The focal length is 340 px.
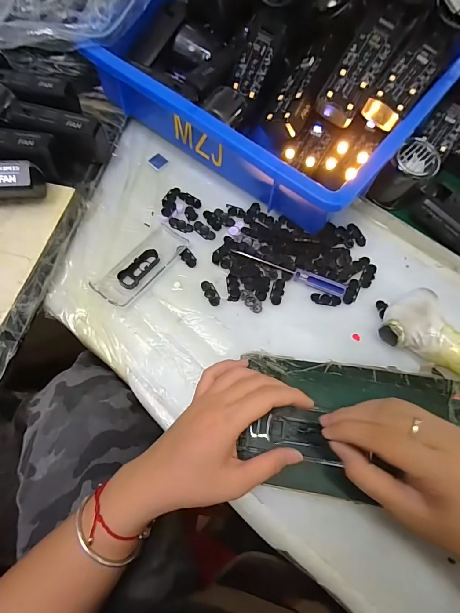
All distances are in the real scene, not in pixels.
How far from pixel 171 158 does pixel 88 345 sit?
0.834ft

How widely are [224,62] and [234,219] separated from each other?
0.622 feet

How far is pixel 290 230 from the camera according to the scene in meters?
0.395

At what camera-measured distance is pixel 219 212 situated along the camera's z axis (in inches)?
15.91

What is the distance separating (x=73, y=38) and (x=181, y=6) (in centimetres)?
14.5

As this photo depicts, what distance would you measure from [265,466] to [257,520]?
5.9 cm

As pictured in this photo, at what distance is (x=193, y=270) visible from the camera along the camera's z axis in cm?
37.0

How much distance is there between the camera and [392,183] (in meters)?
0.408

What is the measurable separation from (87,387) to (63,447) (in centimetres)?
5.8

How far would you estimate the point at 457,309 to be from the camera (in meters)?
0.357

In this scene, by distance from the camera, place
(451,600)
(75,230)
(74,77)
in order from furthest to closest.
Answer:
(74,77) > (75,230) > (451,600)

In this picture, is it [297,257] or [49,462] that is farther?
[297,257]

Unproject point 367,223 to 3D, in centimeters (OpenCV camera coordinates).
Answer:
(15.4, -9.2, 40.4)

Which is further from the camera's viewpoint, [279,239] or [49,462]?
[279,239]

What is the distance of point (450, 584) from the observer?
25.5 centimetres

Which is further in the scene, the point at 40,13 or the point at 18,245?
the point at 40,13

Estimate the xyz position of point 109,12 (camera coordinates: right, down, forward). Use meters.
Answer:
(-0.129, -0.310, 0.387)

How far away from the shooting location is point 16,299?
1.111ft

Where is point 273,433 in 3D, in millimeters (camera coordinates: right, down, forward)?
(36, 105, 277)

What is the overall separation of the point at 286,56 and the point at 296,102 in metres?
0.074

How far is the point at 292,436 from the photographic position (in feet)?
0.905

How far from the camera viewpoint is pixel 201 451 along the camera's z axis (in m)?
0.232

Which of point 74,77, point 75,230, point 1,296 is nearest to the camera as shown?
point 1,296
